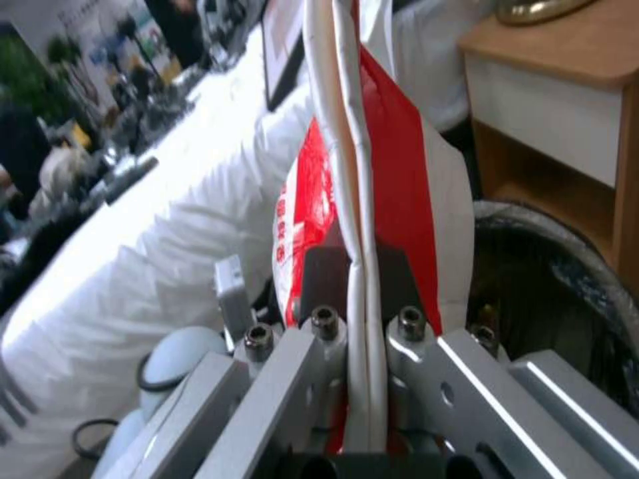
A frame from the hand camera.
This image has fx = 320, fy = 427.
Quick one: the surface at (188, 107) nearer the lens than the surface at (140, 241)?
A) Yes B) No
B)
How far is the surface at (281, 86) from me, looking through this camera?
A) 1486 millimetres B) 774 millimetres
B)
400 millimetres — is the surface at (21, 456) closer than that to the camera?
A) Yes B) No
B)
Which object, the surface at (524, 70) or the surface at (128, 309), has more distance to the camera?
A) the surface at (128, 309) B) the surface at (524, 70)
A)
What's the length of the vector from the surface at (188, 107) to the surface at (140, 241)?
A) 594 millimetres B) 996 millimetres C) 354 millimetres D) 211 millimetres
A)
